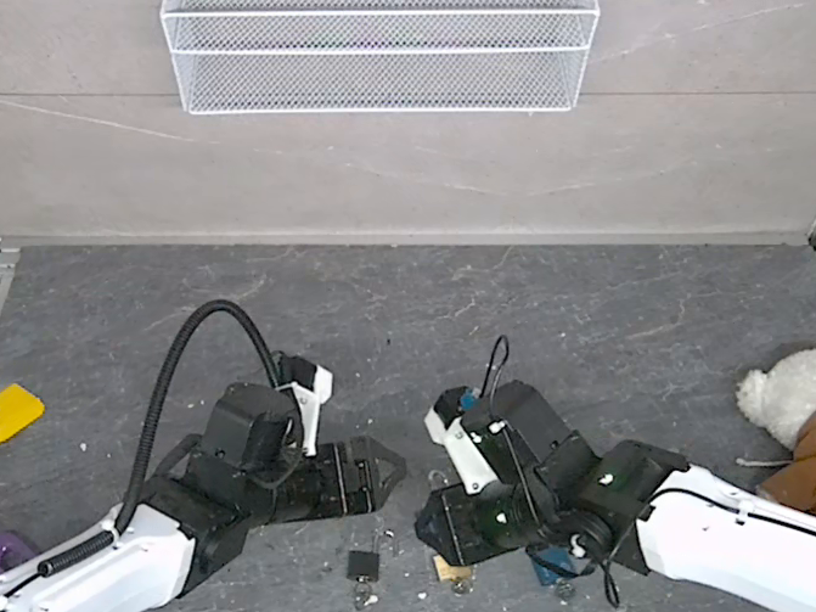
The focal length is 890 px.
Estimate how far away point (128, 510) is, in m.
0.605
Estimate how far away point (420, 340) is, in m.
1.128
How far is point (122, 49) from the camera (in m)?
1.037
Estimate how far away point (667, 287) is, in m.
1.188
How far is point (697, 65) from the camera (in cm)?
106.4
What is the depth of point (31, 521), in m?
0.967
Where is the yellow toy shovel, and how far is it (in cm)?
(16, 406), 105.6 cm
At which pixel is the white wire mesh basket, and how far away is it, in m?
(238, 45), 0.956 m
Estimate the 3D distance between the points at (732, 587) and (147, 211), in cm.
92.1
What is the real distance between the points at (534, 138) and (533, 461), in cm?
60.1
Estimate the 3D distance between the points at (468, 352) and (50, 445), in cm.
51.4
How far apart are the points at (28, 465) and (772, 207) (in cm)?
103.4
